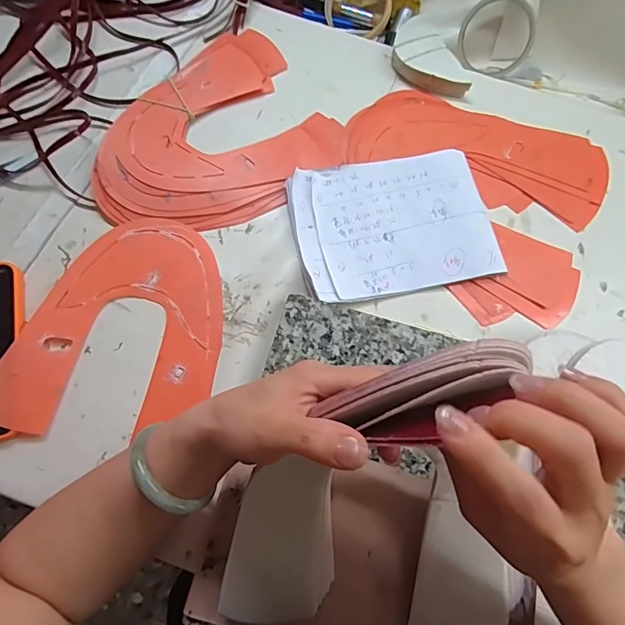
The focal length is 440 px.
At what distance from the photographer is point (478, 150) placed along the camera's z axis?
48.7 cm

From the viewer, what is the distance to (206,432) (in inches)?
10.52

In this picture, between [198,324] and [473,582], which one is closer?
[473,582]

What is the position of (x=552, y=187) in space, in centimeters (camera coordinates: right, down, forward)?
(26.6, -13.9, 48.3)

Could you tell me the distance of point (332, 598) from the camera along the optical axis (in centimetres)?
33.7

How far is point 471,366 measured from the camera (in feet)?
0.718

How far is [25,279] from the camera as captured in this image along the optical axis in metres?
0.430

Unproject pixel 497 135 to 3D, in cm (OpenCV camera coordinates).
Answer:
(21.1, -20.2, 49.7)

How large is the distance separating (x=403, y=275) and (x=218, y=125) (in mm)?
268

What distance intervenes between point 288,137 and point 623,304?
39.6 cm

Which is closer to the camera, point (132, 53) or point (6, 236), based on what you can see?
point (6, 236)

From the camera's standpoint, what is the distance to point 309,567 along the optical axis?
32.0 centimetres

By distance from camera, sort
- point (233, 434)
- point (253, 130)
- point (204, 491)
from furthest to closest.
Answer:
point (253, 130) → point (204, 491) → point (233, 434)

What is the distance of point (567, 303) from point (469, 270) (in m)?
0.107

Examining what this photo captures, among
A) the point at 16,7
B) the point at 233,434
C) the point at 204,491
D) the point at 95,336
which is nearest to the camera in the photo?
the point at 233,434

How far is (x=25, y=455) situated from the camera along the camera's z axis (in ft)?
1.264

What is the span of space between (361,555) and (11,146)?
20.93 inches

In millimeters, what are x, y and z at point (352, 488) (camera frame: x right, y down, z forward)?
(32, 143, 353)

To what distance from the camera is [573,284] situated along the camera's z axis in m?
0.453

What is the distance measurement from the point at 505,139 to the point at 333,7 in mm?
308

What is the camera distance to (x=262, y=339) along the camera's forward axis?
0.417 metres

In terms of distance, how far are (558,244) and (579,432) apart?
348mm
